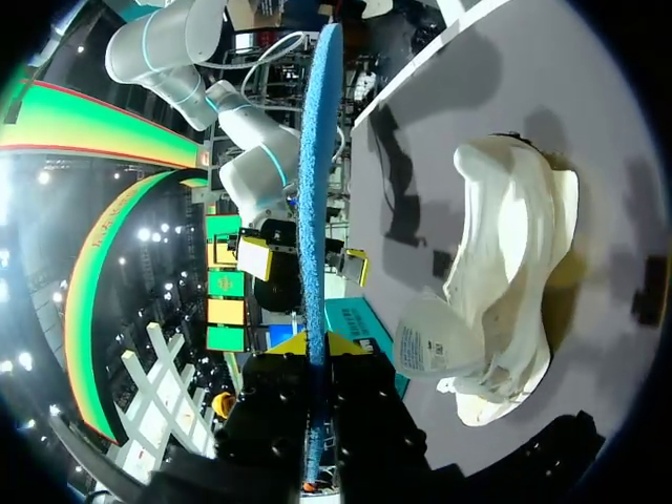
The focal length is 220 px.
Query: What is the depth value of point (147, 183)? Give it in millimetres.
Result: 3555 mm.
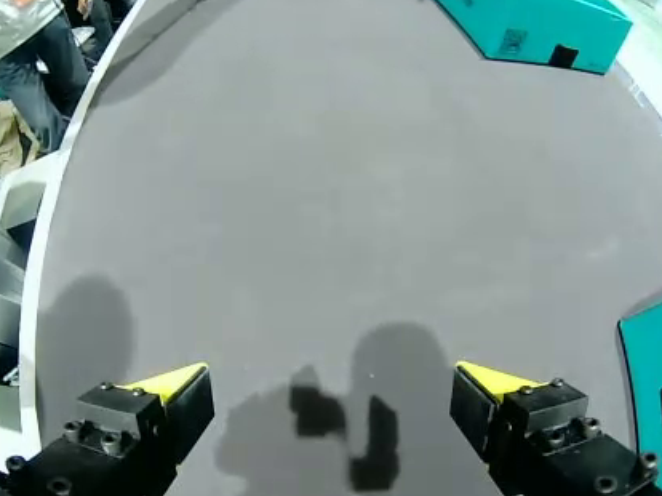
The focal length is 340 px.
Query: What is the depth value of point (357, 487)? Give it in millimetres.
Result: 210 mm.
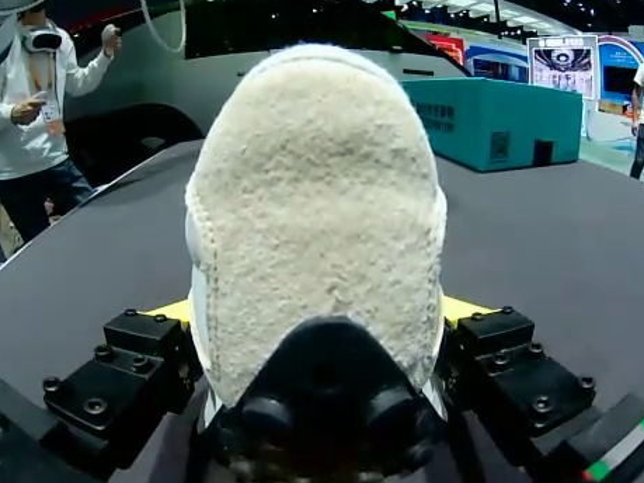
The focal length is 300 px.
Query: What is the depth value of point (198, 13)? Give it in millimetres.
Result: 1852 mm.
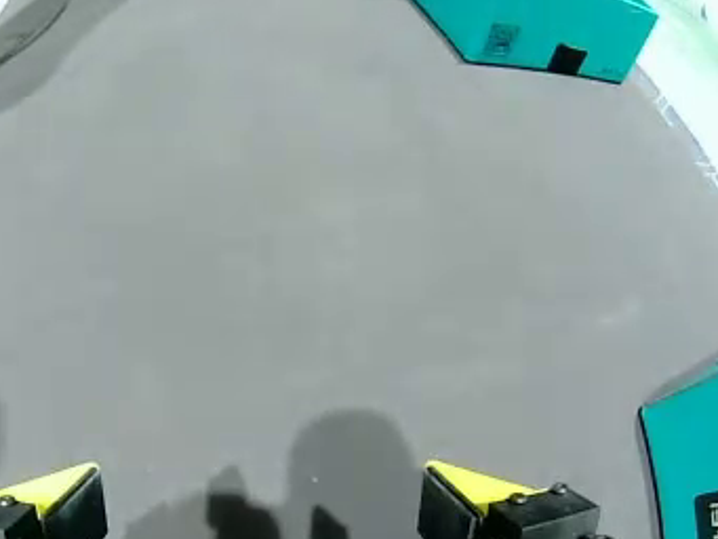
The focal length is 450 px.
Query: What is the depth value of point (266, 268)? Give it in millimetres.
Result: 300 mm.
